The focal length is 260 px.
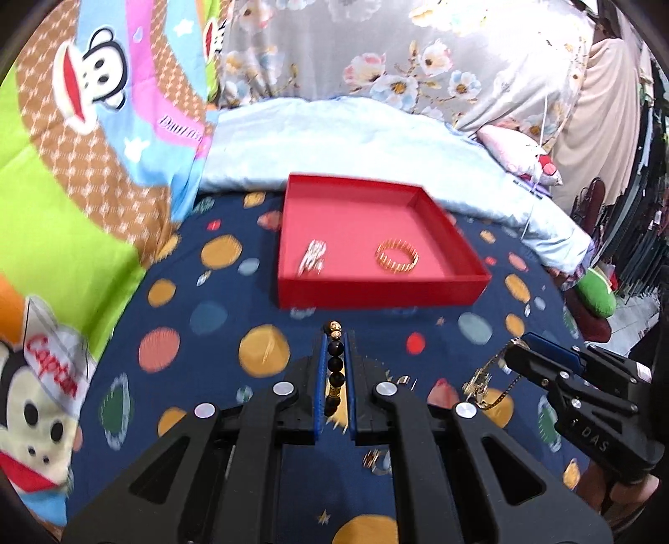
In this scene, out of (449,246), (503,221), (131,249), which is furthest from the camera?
(503,221)

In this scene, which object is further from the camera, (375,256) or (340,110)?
(340,110)

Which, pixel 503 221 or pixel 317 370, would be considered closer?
pixel 317 370

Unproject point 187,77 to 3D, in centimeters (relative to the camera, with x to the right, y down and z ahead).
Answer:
(-38.7, -50.9, 44.2)

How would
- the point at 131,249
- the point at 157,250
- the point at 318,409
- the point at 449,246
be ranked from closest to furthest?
the point at 318,409 → the point at 131,249 → the point at 157,250 → the point at 449,246

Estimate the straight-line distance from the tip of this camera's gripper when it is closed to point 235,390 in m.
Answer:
0.121

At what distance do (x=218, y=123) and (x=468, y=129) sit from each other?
110.9 centimetres

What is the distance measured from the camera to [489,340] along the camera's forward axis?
0.259m

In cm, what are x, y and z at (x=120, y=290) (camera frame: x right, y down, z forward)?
(-25.1, 2.1, 22.2)

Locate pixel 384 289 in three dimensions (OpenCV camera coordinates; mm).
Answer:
(48, 17, 248)

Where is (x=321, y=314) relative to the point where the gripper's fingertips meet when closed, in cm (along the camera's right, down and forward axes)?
(-1.3, 0.8, 12.9)

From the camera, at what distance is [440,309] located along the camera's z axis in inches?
10.95

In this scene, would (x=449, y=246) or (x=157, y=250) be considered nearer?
(x=157, y=250)

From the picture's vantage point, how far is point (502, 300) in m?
0.314

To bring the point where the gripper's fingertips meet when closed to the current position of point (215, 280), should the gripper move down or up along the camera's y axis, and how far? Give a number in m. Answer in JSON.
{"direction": "up", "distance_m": 0.026}

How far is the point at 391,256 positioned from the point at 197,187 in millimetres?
339

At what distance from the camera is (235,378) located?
19.7 cm

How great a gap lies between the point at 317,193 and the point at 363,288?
0.775ft

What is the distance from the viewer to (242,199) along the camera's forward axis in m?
0.405

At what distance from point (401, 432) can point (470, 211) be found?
0.520 meters

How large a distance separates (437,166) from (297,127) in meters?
0.407

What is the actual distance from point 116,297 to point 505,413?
44.4 cm

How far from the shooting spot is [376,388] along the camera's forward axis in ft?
0.258

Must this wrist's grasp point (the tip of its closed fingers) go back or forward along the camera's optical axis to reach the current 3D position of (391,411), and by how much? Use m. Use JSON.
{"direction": "back", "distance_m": 0.060}

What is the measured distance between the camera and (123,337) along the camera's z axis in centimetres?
19.6

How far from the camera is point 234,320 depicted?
0.788 ft

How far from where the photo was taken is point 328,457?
0.161 metres
